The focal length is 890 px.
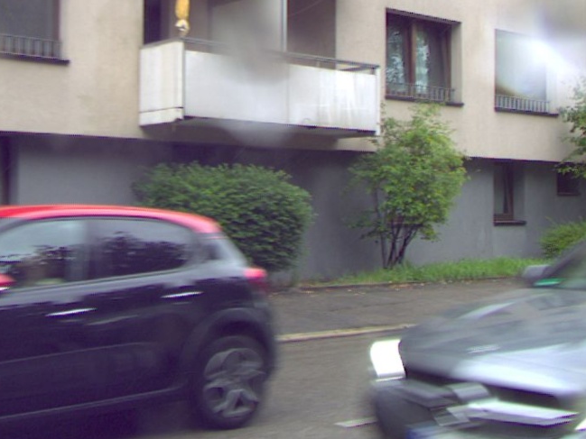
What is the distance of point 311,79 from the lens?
1476cm

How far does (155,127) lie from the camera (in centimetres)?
1371

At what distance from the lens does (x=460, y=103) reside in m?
19.3

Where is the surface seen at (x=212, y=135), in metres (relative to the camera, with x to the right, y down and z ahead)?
(-1.32, -1.31, 14.52)

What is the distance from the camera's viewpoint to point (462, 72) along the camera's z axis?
19.3m

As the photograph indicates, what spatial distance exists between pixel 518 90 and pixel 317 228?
8.67m

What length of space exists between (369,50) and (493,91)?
4.22 m

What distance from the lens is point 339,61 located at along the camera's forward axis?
1667cm

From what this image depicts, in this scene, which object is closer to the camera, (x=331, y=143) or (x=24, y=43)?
(x=24, y=43)

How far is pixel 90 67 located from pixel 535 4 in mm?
11983

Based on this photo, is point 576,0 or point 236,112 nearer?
point 236,112

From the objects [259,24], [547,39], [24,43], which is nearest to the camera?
[24,43]

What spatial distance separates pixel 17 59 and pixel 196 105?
106 inches

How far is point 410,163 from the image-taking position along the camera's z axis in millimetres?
16142

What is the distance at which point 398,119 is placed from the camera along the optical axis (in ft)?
58.1

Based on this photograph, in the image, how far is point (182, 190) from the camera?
1298 centimetres

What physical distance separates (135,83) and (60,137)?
4.65 ft

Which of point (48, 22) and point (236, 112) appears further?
point (236, 112)

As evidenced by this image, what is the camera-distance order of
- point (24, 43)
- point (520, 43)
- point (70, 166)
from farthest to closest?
point (520, 43) > point (70, 166) > point (24, 43)

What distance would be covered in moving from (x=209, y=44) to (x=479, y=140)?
6892 millimetres

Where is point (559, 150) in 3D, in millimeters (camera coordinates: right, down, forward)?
(5882, -1563, 21945)

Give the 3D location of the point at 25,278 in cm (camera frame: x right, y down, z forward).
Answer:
(-156, 35, 506)

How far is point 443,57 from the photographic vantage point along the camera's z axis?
1949cm
